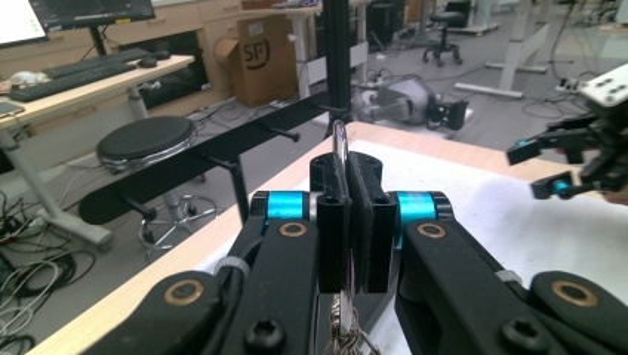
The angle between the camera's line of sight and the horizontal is 34°.
